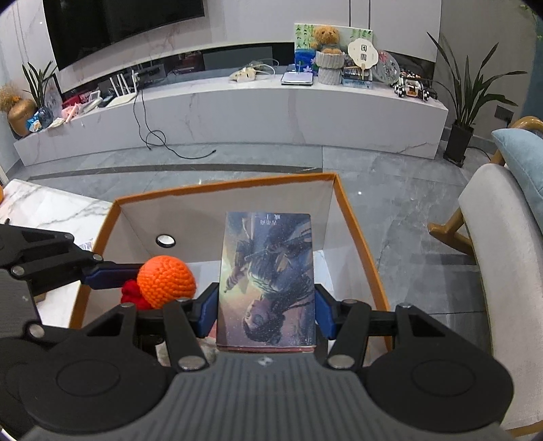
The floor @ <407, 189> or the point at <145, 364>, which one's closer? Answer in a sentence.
The closer one is the point at <145, 364>.
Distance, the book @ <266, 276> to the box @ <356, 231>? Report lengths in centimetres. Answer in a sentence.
It's about 8.2 centimeters.
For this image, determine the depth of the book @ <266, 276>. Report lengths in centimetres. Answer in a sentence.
I'd estimate 13.4 centimeters.
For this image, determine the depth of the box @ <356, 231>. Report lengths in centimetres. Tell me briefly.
17.9 centimeters, roughly.
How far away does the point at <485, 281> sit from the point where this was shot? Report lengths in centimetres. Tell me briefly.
About 38.3 centimeters.
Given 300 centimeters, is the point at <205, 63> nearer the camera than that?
Yes.
